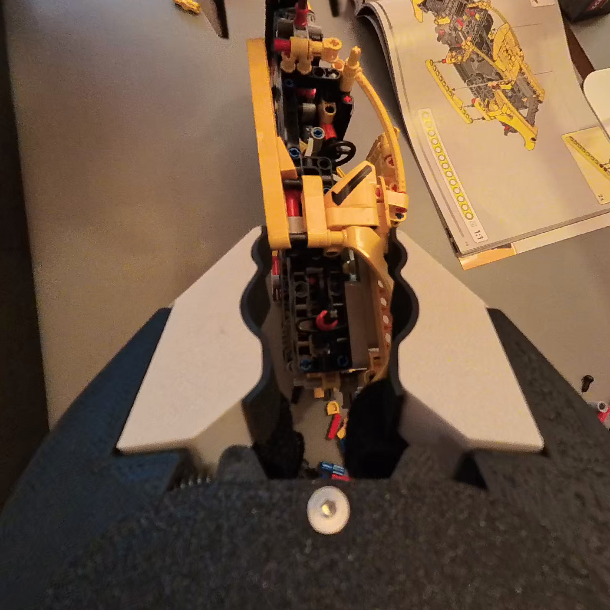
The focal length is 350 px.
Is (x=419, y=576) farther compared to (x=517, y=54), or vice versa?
(x=517, y=54)

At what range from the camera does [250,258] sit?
4.45 inches

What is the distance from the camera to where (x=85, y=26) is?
286 mm

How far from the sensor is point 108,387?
0.078 metres

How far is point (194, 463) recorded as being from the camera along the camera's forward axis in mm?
68

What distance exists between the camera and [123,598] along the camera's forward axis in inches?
1.89

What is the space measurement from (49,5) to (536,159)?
0.438 metres

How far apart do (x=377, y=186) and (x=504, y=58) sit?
0.268 metres

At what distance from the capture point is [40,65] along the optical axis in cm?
27.7

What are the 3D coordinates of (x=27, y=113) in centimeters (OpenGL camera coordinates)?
(-20.8, 14.8, -27.0)

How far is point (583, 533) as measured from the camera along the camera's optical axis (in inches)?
1.99

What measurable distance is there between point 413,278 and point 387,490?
6.2 cm

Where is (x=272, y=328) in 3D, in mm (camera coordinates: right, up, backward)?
(-21, -14, -250)

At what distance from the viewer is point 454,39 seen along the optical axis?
0.274 metres

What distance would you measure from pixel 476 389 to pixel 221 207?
235 millimetres

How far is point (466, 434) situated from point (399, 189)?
13.9cm

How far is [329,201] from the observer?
144mm

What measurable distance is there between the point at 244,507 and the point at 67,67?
0.362 metres

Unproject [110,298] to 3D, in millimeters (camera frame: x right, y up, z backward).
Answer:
(-129, 8, -249)
